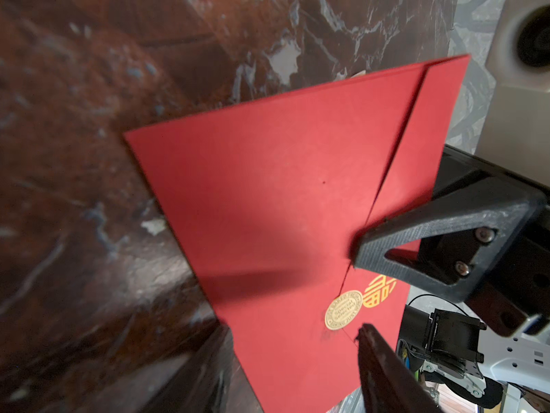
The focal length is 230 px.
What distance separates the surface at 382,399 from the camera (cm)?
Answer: 6.9
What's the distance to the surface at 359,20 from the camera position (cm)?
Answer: 13.9
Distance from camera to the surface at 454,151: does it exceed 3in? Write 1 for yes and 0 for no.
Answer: 1
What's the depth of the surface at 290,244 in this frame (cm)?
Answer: 9.2
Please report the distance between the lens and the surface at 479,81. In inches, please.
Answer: 19.6
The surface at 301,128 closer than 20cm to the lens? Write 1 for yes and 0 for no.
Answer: 1
